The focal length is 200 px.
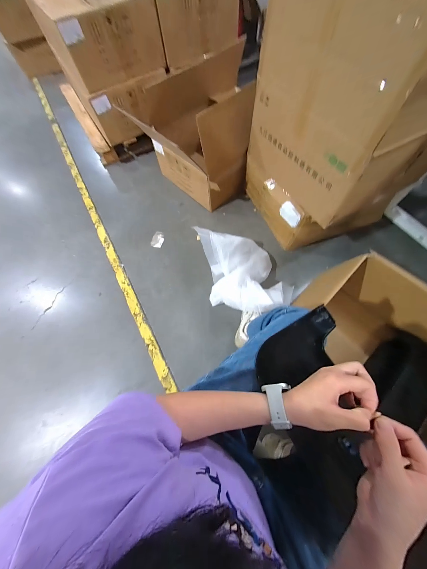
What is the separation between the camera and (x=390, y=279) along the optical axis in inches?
29.14

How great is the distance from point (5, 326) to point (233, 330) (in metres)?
1.096

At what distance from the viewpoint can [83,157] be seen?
1.442 meters

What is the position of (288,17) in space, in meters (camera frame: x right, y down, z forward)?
(0.211, -0.751, 0.559)

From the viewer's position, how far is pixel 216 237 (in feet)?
2.982

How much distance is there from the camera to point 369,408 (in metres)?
0.253

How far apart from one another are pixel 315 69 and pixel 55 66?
92.63 inches

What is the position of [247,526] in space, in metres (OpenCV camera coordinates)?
(0.040, 0.278, 0.229)

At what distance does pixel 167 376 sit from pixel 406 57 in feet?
3.672

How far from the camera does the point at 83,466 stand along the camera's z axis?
0.484 ft

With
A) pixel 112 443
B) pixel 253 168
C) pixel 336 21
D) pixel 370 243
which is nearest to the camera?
pixel 112 443

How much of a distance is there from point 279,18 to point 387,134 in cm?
48.2

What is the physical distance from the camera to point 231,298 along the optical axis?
84.6 centimetres

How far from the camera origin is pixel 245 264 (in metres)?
0.984

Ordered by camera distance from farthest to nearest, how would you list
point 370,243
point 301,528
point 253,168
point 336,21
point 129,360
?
1. point 370,243
2. point 253,168
3. point 129,360
4. point 336,21
5. point 301,528

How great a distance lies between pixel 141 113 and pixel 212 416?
156.3cm

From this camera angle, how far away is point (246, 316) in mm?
839

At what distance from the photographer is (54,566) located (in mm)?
103

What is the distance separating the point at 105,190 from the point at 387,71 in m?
1.412

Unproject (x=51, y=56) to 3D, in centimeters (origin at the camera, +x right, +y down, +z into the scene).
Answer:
(-133.2, -188.0, 163.8)

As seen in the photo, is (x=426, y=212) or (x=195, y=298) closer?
(x=195, y=298)

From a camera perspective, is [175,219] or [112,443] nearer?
[112,443]
